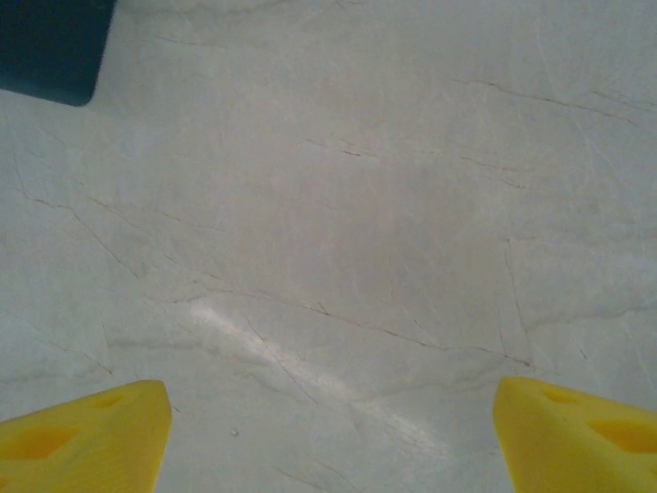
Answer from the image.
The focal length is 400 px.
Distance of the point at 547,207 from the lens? About 171mm.
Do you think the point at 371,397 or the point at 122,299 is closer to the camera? The point at 371,397.
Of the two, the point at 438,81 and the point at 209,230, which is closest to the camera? The point at 438,81.
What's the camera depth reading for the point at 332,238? About 199mm.
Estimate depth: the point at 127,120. About 220mm.
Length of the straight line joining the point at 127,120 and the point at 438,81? About 164mm.
